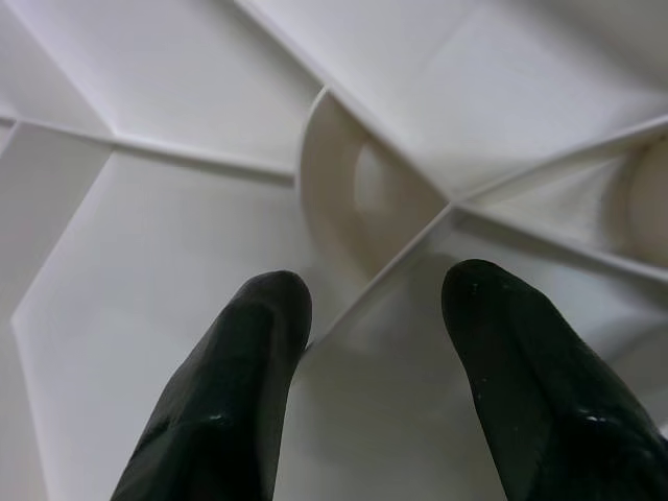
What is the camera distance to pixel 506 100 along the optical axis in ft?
0.34

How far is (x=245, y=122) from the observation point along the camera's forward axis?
12.5 centimetres

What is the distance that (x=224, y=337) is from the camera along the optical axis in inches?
2.67

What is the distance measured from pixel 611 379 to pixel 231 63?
122 mm

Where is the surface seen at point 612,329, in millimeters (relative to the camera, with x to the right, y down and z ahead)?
(63, 18, 96)

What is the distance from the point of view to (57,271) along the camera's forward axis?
0.16 meters

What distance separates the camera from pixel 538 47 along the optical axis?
0.327 feet

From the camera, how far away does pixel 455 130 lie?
105 millimetres

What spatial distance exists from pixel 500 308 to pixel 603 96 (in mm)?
59

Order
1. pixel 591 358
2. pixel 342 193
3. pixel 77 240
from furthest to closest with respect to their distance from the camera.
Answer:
pixel 77 240
pixel 342 193
pixel 591 358

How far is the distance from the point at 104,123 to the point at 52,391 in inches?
3.93

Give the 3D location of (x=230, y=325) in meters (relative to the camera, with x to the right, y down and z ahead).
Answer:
(-0.018, 0.012, 0.070)

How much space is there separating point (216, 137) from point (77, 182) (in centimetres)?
6.4

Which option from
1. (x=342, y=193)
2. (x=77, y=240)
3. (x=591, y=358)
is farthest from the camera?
(x=77, y=240)

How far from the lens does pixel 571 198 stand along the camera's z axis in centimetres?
9.9

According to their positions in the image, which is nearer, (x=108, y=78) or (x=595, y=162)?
(x=595, y=162)

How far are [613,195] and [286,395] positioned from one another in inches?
3.37

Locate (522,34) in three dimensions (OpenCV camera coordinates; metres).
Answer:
(0.044, -0.051, 0.100)

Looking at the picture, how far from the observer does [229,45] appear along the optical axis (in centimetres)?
12.5

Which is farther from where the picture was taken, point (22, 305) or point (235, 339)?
point (22, 305)

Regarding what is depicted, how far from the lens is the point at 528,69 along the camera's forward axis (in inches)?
3.96

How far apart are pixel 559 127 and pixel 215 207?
97 millimetres

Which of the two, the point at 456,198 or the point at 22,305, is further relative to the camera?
the point at 22,305
